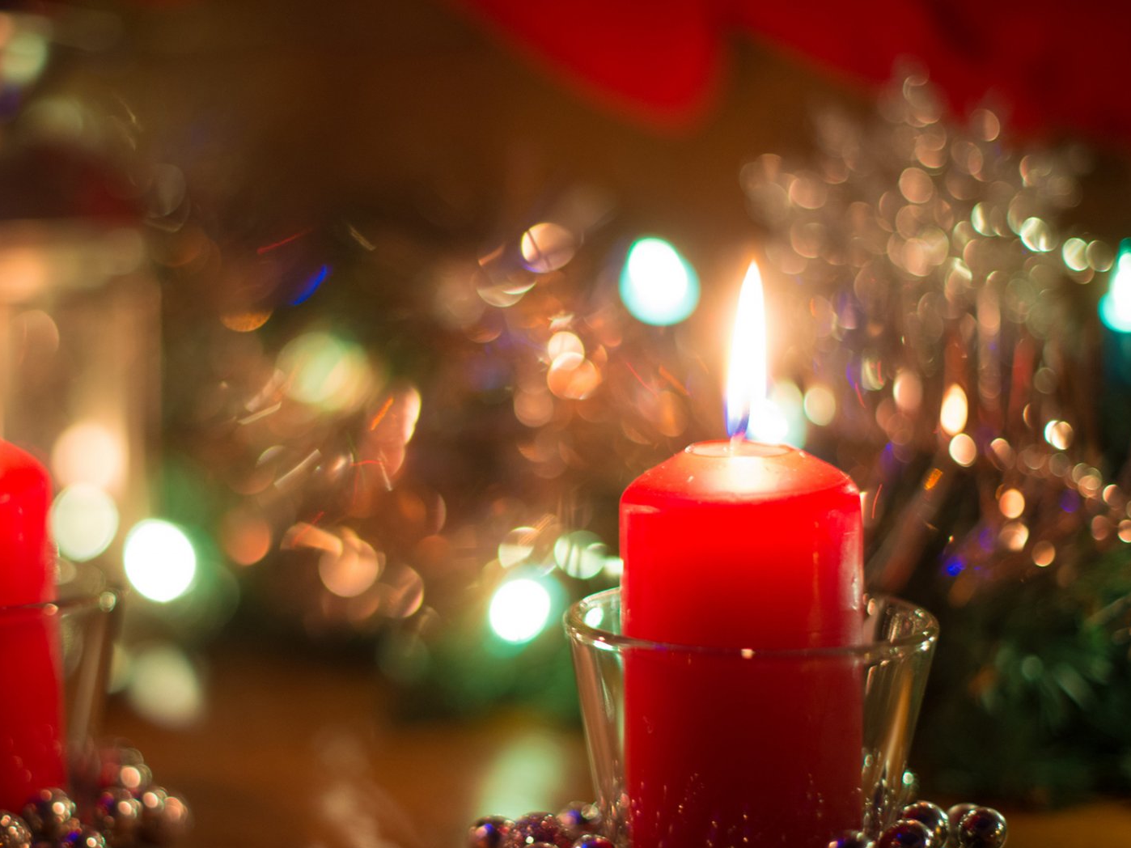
the candle holder rim at (x=860, y=650) tip-to-tip length (inches) = 3
the red candle at (x=760, y=596) depth (inches) = 17
